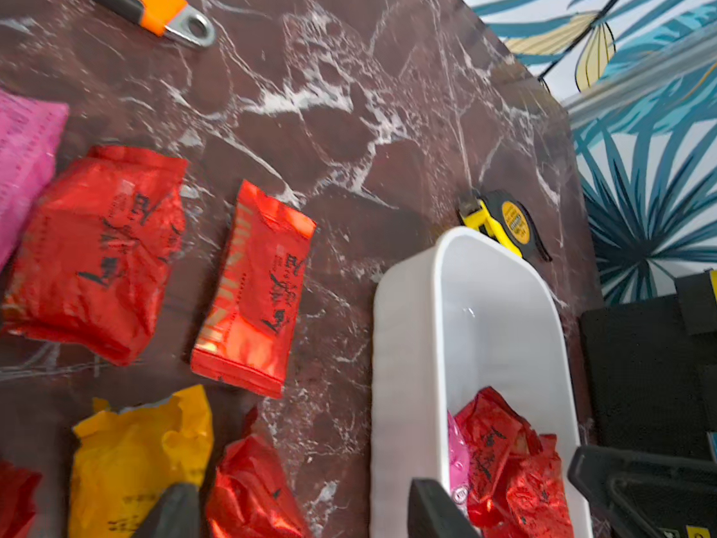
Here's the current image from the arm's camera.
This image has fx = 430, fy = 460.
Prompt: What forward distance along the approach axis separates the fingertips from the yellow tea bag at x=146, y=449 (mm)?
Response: 51mm

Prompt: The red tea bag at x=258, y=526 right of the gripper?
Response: nope

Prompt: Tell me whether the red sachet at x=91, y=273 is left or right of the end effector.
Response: left

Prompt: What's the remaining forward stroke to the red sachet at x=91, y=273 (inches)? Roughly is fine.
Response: 3in

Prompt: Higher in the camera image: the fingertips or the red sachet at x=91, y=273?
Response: the red sachet at x=91, y=273

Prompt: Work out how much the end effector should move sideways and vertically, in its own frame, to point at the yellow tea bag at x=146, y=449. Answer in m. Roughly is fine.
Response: 0.06m left, 0.05m down

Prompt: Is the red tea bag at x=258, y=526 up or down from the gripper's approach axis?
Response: down

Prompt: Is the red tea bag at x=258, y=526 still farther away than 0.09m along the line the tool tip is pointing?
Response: nope

